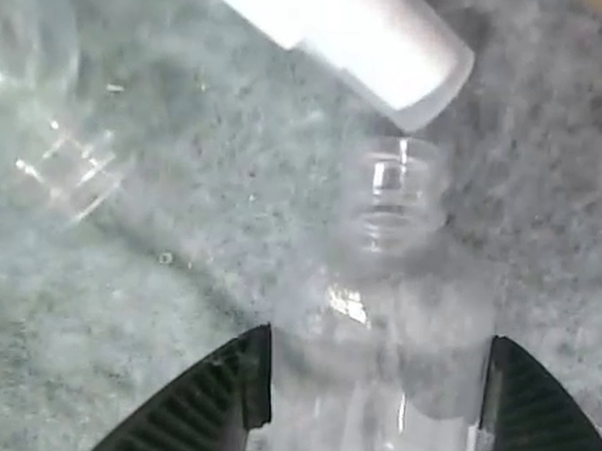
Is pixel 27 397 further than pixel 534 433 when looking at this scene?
Yes

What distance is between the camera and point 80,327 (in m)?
0.147

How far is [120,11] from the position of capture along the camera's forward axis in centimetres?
11.5

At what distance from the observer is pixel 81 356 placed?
0.151 m

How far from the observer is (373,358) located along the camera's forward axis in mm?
124

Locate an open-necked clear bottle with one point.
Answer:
[390,200]

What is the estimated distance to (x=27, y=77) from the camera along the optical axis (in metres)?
0.122

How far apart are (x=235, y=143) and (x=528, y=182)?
58 mm

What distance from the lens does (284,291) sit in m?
0.133

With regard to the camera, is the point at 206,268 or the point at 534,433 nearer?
the point at 534,433

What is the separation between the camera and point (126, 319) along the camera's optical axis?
14.5 centimetres

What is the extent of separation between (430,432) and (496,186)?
0.052 m

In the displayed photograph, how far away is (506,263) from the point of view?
0.131 metres

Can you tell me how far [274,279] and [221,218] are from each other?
17mm

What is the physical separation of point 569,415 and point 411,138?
0.057m

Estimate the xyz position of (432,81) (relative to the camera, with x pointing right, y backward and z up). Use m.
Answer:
(0.022, -0.104, 0.024)

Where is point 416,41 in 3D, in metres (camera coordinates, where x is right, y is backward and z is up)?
(0.018, -0.099, 0.029)
